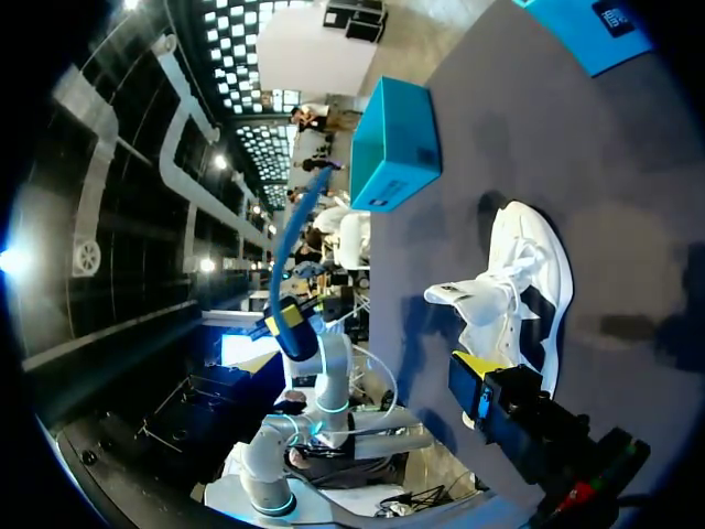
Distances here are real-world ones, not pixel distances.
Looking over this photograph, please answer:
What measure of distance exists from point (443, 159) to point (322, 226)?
6.169 feet

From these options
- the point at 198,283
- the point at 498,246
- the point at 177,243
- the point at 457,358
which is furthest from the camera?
the point at 198,283

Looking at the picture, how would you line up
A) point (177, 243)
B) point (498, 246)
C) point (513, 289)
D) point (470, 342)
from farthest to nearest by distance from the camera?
1. point (177, 243)
2. point (498, 246)
3. point (470, 342)
4. point (513, 289)

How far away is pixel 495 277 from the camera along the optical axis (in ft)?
0.753

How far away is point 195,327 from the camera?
16.619 ft

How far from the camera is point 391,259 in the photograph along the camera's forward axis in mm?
794

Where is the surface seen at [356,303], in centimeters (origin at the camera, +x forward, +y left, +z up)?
(306.9, 15.1, -43.5)

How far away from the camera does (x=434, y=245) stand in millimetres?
530

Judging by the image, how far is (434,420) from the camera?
472 mm

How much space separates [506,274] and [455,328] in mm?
260

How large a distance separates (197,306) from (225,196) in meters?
3.584

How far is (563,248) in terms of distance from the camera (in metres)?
0.214

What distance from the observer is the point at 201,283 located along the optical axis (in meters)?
5.463

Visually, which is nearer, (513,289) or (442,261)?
(513,289)

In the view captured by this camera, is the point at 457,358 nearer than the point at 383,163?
Yes

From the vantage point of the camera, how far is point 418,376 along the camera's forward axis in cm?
58.6

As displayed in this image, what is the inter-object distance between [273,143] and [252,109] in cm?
142.3

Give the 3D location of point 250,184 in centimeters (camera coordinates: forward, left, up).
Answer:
(696.9, 409.0, 301.6)

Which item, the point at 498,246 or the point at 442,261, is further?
the point at 442,261

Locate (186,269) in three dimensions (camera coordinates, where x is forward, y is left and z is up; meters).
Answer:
(4.768, 4.782, 0.040)

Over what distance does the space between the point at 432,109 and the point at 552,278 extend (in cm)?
52.1

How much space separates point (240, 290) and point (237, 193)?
3298 mm

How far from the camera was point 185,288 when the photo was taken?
185.88 inches
